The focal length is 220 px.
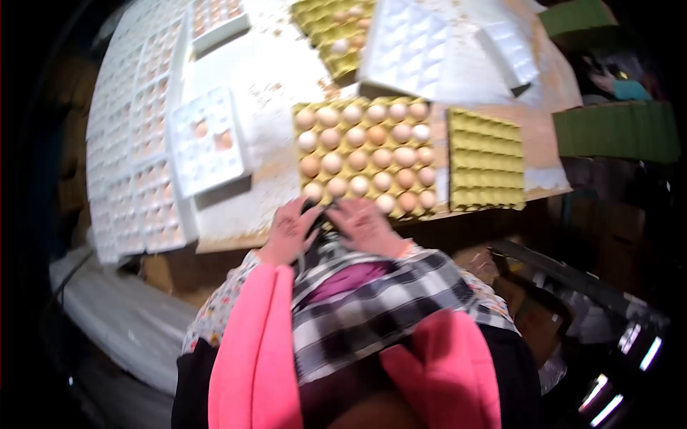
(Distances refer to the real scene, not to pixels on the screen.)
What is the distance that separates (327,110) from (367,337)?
41.0 centimetres

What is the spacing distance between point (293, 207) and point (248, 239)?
0.731 feet

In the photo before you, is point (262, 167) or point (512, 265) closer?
point (262, 167)

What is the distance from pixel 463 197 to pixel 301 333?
0.525 meters

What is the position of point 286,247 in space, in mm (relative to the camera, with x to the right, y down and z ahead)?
(-110, 58, 349)

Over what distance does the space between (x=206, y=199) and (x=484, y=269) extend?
181.3 centimetres

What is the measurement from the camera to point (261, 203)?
0.507 metres

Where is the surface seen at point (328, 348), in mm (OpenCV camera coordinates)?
(-20, 111, 154)

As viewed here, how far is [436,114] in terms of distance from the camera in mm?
523

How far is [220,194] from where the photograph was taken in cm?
48.9

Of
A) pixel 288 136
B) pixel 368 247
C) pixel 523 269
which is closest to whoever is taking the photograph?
pixel 368 247

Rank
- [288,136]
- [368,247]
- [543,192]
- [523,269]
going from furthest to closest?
1. [523,269]
2. [543,192]
3. [288,136]
4. [368,247]

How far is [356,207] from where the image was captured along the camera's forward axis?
1.304ft

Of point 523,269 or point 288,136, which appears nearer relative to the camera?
point 288,136

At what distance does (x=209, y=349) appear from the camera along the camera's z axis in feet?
0.596

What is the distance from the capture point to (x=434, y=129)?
0.536m

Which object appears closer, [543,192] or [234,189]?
[234,189]

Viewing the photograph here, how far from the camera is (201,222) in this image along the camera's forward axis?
1.652 ft

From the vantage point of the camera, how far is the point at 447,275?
209 millimetres

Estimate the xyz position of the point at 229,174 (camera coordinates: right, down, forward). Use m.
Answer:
(-0.275, -0.083, 0.431)

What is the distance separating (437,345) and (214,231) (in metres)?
0.580

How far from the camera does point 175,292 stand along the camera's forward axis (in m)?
1.251

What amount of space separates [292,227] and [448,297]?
0.264m
